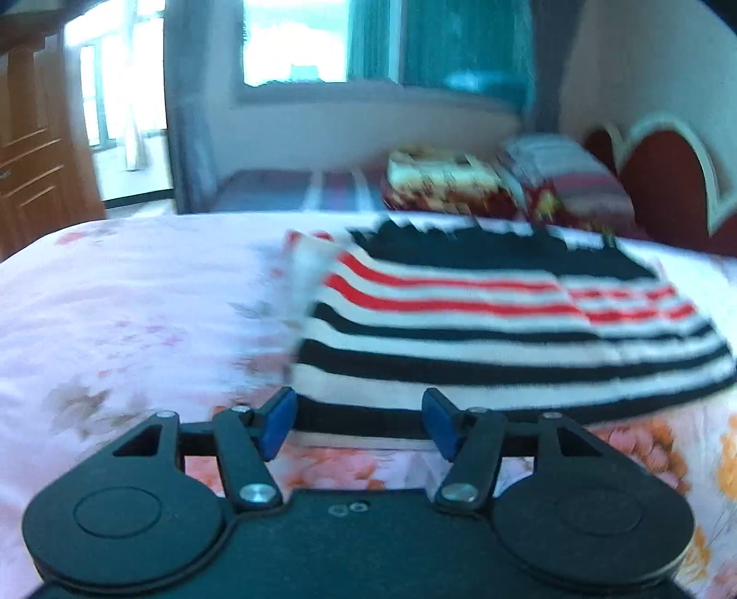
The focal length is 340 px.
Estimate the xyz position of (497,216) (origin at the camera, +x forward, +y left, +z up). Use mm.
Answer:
(1185, -520, 366)

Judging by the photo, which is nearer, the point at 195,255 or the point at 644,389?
the point at 644,389

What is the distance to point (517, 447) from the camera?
8.6 centimetres

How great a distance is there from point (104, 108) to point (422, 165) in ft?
11.64

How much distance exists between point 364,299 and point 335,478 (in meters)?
0.14

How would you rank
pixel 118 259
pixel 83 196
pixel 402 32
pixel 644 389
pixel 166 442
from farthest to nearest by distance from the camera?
pixel 83 196 > pixel 402 32 > pixel 118 259 > pixel 644 389 > pixel 166 442

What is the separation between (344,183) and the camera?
1.47m

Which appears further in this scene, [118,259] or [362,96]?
[362,96]

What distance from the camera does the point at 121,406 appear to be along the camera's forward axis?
0.606 ft

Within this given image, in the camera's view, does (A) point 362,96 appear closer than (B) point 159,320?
No

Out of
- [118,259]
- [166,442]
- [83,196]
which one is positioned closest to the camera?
[166,442]

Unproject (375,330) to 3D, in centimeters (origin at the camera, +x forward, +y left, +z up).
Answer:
(24.2, -1.1, -1.2)

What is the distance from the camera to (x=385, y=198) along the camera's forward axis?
1215 millimetres

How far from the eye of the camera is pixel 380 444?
0.586 ft

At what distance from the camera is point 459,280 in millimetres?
301

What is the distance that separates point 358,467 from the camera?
16.7 cm

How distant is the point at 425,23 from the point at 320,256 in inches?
72.83

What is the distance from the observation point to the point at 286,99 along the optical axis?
4.873 ft

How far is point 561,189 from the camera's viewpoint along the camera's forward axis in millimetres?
1151

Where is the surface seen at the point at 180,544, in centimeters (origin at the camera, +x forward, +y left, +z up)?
(4.3, 3.1, -4.0)

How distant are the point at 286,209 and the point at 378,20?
1242 mm

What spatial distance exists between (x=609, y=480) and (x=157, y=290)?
0.35m

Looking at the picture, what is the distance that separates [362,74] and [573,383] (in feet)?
6.24
